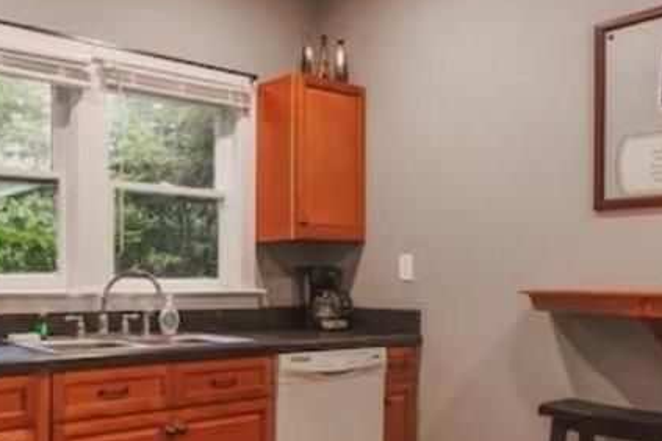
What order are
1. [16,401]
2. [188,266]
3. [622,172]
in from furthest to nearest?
1. [188,266]
2. [622,172]
3. [16,401]

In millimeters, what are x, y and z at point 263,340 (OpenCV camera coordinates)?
(-281, 487, 3068)

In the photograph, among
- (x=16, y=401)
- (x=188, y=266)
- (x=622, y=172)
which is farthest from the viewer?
(x=188, y=266)

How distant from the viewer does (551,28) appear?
10.5 ft

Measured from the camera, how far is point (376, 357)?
3.28 metres

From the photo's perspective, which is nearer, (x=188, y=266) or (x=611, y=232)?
(x=611, y=232)

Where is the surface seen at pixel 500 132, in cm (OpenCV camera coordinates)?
(65, -34, 330)

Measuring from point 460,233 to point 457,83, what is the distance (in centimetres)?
64

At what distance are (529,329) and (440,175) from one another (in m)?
0.77

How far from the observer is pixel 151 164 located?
3.41 metres

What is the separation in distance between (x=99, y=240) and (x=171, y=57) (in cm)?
89

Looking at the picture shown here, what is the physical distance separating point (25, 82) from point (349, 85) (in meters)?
1.55

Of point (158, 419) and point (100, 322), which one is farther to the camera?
point (100, 322)

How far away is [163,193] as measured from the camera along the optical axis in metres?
3.41

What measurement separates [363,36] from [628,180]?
1498 mm

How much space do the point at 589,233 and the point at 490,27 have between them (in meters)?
0.96

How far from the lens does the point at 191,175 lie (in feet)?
11.8

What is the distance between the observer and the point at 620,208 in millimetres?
2928

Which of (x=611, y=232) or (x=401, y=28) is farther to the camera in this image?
(x=401, y=28)

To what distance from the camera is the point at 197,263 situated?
3579 millimetres

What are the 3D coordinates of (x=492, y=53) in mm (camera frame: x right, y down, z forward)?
(627, -665, 3365)

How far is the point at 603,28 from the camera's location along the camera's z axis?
3.02 metres

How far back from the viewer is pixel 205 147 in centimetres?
367
